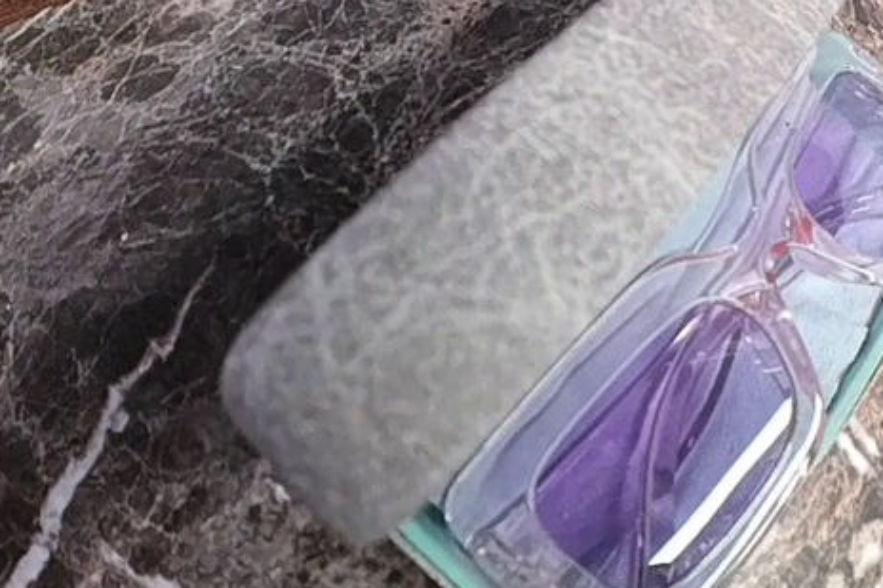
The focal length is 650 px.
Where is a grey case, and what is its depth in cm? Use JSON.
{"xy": [413, 332], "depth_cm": 4.1}
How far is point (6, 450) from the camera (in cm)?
11.9
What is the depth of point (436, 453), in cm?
4.0
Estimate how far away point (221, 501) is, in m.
0.119
